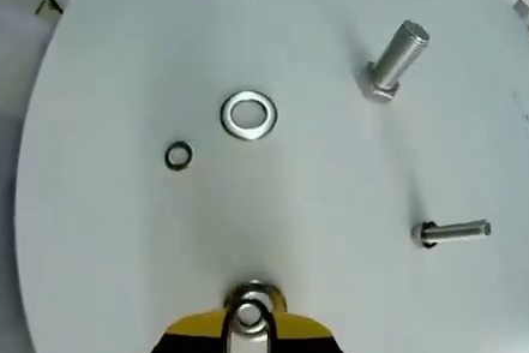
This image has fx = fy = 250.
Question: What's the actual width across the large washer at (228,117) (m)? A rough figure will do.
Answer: approximately 0.04 m

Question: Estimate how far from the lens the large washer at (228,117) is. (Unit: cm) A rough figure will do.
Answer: approximately 16 cm

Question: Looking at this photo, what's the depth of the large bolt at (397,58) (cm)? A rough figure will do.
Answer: approximately 12 cm

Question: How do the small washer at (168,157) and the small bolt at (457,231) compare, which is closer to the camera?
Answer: the small bolt

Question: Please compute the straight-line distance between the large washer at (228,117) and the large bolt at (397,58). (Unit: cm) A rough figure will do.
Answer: approximately 12 cm

